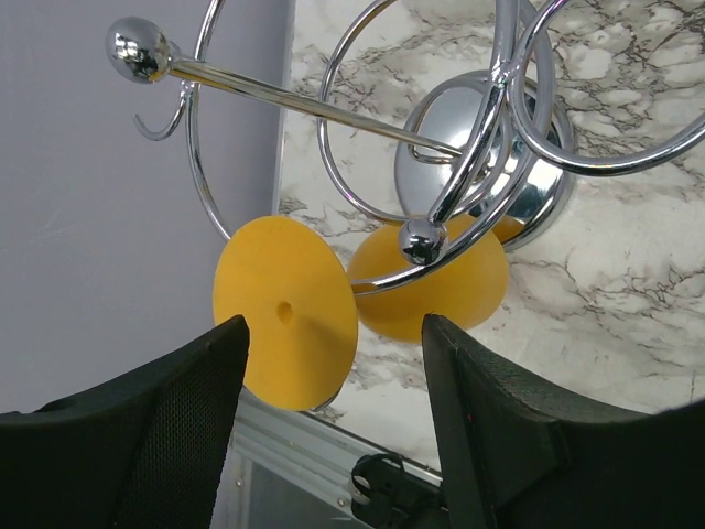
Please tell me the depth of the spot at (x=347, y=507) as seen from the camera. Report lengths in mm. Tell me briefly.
Somewhere near 463 millimeters.
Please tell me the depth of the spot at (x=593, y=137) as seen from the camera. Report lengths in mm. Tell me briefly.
Somewhere near 313 millimeters.
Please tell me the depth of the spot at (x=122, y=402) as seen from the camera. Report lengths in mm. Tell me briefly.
Somewhere near 74 millimeters.
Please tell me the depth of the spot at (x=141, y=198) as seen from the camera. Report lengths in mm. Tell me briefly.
Somewhere near 395 millimeters.
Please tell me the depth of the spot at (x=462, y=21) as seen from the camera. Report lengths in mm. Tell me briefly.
Somewhere near 356 millimeters.
